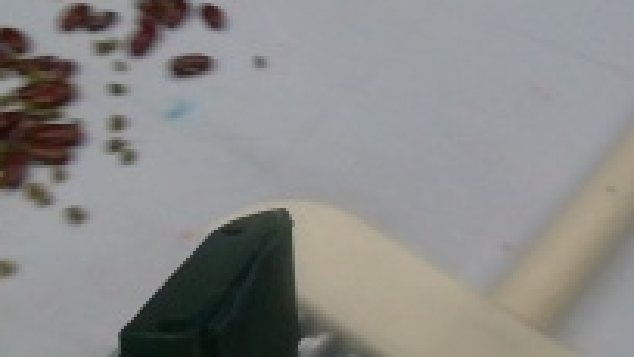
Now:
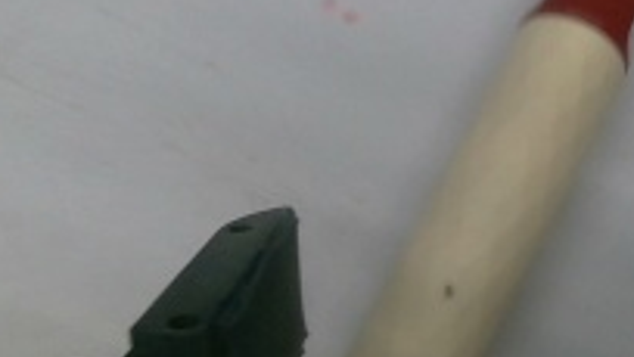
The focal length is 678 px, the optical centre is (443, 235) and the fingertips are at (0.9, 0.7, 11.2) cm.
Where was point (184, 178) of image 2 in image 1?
[447, 151]
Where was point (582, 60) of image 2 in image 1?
out of view
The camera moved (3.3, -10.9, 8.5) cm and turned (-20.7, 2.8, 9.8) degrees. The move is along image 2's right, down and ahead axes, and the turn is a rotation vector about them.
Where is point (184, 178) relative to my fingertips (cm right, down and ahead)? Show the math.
Match in image 1: (447, 151)
Lens distortion: small
Without the rotation = (447, 151) rotated by (20.7, -2.8, -9.8) degrees = (373, -117)
Shift in y = -117 - 178 = -295 px
Pixels from centre = -117 - 235 = -352 px
Depth = (focal length * move down - pixels from centre * move ahead) / shift = (678 * (-10.9) - (-352) * 8.5) / (-295) = (-7390.2 - (-2992)) / (-295) = -4398.2 / (-295) = 14.9 cm
Right of the camera = (x - centre x) * depth / focal length = (184 - 443) * 14.9 / 678 = -5.7 cm
Down from the camera = (y - centre y) * depth / focal length = (178 - 235) * 14.9 / 678 = -1.3 cm
From the fingertips = (right, down, depth) - fingertips = (-5.7, -1.3, 14.9) - (0.9, 0.7, 11.2) = (-6.6, -2.0, 3.7) cm
Is that point where the fingertips would close? no
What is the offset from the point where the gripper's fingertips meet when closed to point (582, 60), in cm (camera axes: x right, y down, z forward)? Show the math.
Match in image 1: out of view, so can't triangulate
Estimated depth: about 14.5 cm
Right of the camera = (x - centre x) * depth / focal length = (582 - 443) * 14.5 / 678 = 3.0 cm
Down from the camera = (y - centre y) * depth / focal length = (60 - 235) * 14.5 / 678 = -3.7 cm
From the fingertips = (right, down, depth) - fingertips = (3.0, -3.7, 14.5) - (0.9, 0.7, 11.2) = (2.1, -4.4, 3.3) cm
Is that point where the fingertips would close? no
